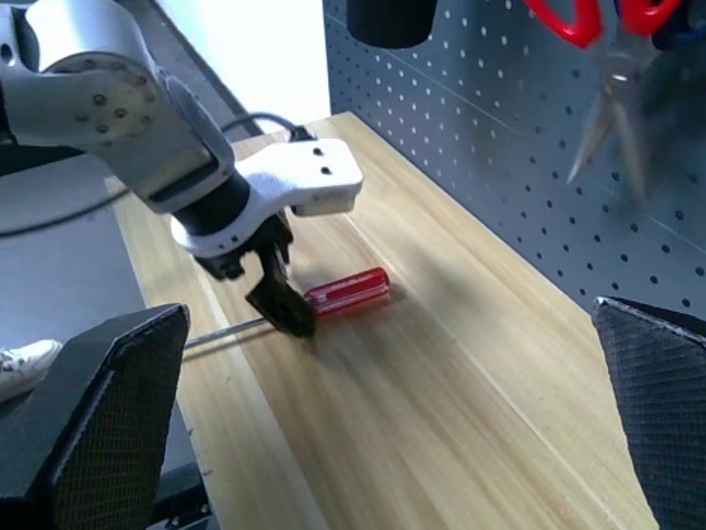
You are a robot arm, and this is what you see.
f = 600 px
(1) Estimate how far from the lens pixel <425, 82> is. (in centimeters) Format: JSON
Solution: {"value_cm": 53.8}
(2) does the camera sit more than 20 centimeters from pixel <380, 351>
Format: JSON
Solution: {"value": true}
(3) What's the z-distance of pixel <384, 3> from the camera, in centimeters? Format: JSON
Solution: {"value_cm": 37.9}
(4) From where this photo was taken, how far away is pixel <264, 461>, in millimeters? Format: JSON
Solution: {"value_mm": 348}
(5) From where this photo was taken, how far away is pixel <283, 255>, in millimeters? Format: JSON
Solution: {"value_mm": 411}
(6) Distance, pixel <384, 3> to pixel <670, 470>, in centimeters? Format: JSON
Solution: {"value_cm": 35.7}
